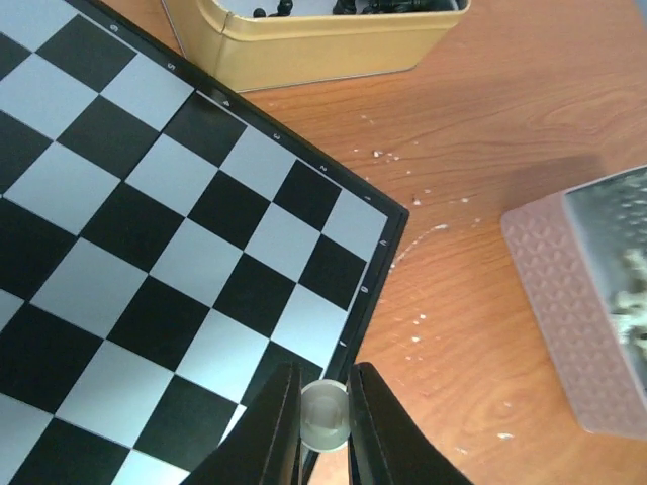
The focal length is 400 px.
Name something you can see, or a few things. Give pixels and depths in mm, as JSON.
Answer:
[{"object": "cream-white chessman", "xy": [326, 416], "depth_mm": 68}, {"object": "board", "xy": [152, 253], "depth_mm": 177}]

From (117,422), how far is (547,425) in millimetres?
268

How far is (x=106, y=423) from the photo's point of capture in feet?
0.51

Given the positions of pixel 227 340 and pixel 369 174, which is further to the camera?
pixel 369 174

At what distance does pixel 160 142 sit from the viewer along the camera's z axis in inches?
7.55

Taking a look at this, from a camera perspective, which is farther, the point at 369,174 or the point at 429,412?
the point at 369,174

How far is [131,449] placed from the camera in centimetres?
15.5

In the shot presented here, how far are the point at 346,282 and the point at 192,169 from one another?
98 millimetres

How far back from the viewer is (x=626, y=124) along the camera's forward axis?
16.42 inches

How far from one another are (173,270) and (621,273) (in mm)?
369

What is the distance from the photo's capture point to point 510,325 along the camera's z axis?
0.910ft

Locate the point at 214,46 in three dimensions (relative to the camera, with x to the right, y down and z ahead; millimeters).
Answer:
(-53, -99, 198)

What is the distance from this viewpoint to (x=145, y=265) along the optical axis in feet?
0.57

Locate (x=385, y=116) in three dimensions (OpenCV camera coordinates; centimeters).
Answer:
(4.6, -9.0, 27.9)

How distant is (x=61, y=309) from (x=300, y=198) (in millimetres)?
122

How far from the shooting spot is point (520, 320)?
0.928 feet

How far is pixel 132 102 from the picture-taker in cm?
19.1

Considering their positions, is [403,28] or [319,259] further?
[403,28]
